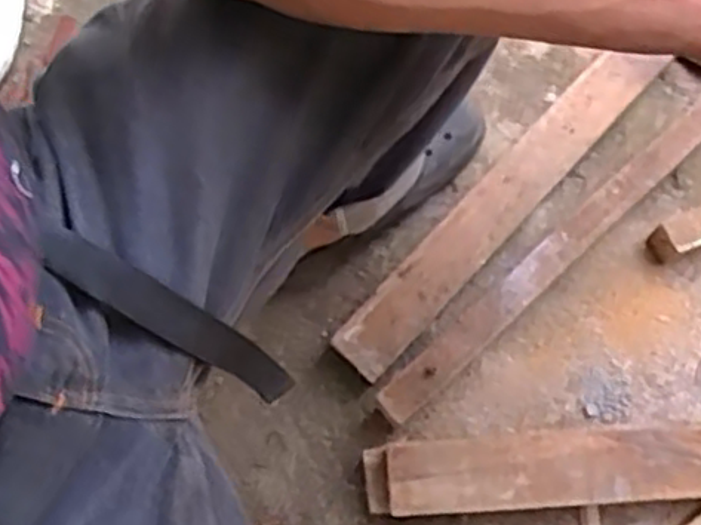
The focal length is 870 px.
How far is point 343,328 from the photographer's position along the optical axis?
85.7 centimetres

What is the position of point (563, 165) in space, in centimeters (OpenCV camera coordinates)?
(21.7, -9.8, 86.8)

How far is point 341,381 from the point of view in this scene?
873mm

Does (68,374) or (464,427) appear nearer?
(68,374)

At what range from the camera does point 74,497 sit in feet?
1.550

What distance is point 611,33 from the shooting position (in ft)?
1.342

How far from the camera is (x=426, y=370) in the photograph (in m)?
0.815

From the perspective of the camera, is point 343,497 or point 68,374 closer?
point 68,374

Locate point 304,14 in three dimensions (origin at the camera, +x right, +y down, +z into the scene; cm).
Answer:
(-2.3, -12.7, 44.0)

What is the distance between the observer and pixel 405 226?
0.912 m

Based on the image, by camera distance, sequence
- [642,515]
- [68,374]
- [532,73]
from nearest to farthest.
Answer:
[68,374] < [642,515] < [532,73]

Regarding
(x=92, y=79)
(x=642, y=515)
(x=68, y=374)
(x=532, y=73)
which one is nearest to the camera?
(x=68, y=374)

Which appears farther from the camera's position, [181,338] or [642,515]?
[642,515]

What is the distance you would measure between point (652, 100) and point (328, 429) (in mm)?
501

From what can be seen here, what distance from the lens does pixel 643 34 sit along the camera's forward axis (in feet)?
1.323

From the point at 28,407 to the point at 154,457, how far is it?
89 mm

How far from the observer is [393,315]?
32.99 inches

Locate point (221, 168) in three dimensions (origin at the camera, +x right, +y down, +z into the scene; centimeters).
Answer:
(-7.1, -5.3, 48.7)

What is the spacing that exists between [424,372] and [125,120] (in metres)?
0.421

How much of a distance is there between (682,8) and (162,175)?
28.5 cm

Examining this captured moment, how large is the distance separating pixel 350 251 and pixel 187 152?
0.438 metres

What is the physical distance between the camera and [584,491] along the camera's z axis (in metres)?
0.761

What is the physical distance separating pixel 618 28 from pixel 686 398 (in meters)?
0.552
